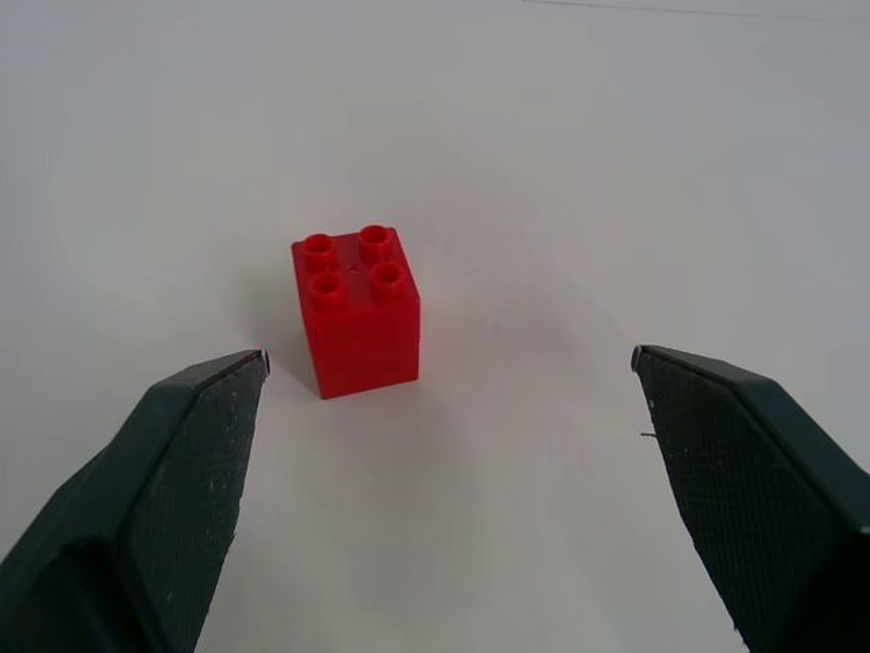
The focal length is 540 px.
length estimate for the red cube (meters): 0.05
width of the red cube in scene (meters): 0.03
